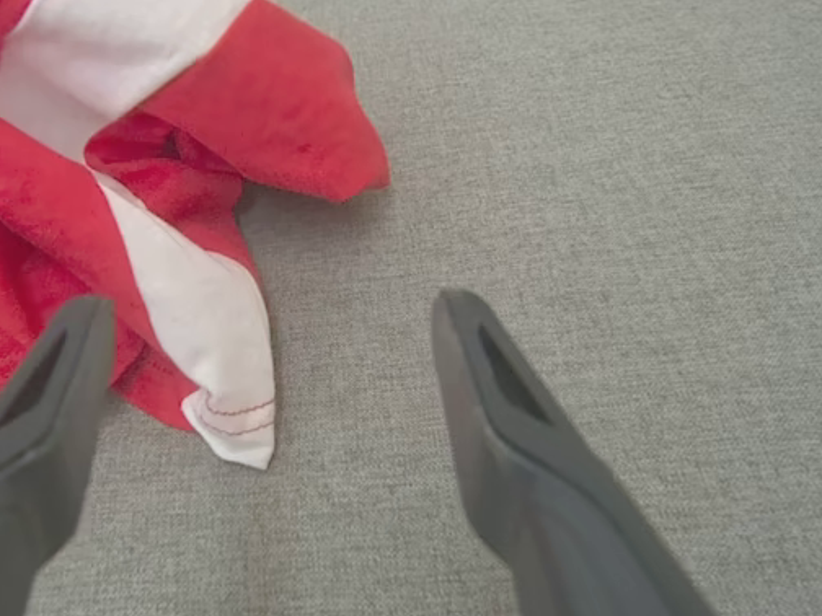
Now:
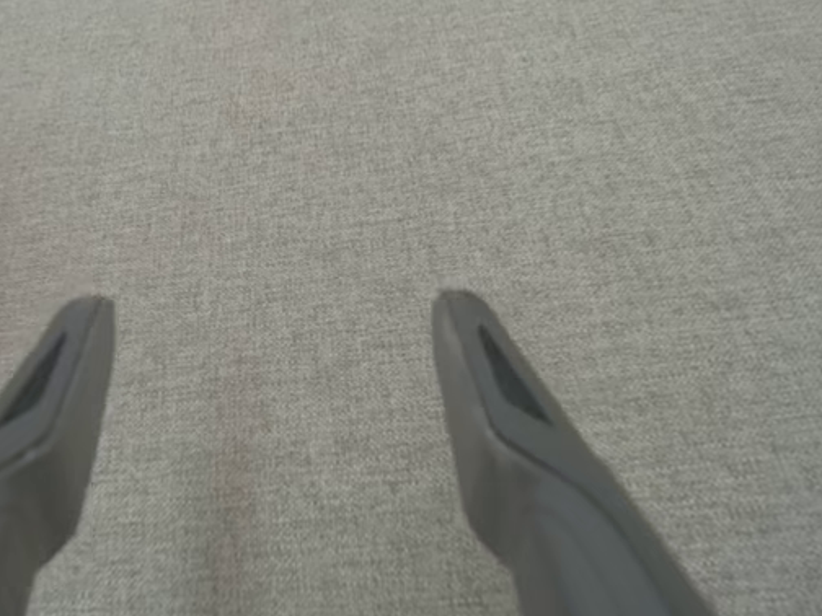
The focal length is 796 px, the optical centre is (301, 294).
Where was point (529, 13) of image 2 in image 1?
[514, 109]
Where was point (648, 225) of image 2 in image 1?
[604, 286]
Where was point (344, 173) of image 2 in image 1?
[357, 237]
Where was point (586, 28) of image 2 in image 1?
[561, 122]
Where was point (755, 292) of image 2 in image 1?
[689, 341]
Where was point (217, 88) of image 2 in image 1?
hidden
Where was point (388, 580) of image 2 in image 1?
[386, 562]
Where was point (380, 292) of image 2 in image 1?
[384, 334]
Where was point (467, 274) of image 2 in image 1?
hidden
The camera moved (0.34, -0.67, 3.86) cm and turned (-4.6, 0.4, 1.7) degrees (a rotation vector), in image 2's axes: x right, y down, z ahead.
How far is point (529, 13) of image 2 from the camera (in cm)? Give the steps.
In image 1: (514, 109)
Lens distortion: small
With the camera's turn undone = (514, 109) rotated by (4.6, -0.4, -1.7) degrees = (506, 34)
Shift in x = 506 - 529 = -23 px
Pixels from centre = 506 - 301 = 205 px
Depth = (focal length * move right - pixels from centre * move ahead) / shift = (796 * 0.34 - 205 * 3.86) / (-23) = (270.64 - 791.3) / (-23) = -520.66 / (-23) = 22.6 cm
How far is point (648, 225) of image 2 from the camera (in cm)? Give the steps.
In image 1: (604, 286)
Lens distortion: small
With the camera's turn undone = (604, 286) rotated by (4.6, -0.4, -1.7) degrees = (598, 213)
Shift in x = 598 - 648 = -50 px
Pixels from centre = 598 - 301 = 297 px
Depth = (focal length * move right - pixels from centre * move ahead) / shift = (796 * 0.34 - 297 * 3.86) / (-50) = (270.64 - 1146.42) / (-50) = -875.78 / (-50) = 17.5 cm
